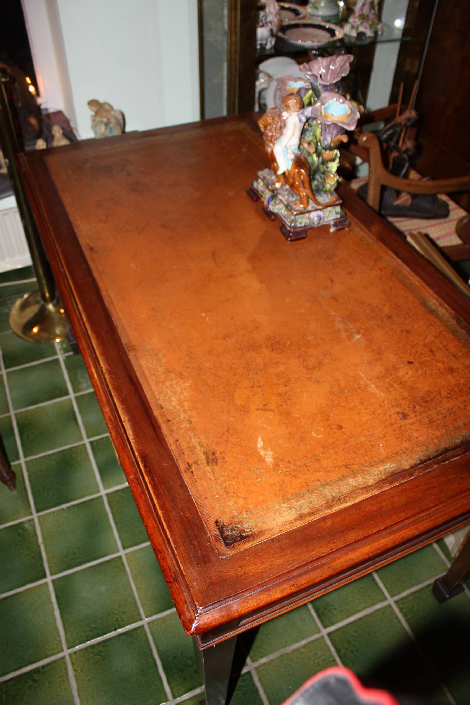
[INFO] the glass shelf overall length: 0.53 metres
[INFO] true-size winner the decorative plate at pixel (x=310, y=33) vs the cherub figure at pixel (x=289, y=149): The cherub figure
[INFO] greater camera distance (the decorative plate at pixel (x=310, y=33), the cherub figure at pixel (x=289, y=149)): The decorative plate
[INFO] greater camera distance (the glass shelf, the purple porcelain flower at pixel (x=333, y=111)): The glass shelf
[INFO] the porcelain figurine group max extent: 0.44 metres
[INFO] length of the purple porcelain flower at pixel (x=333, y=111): 0.12 metres
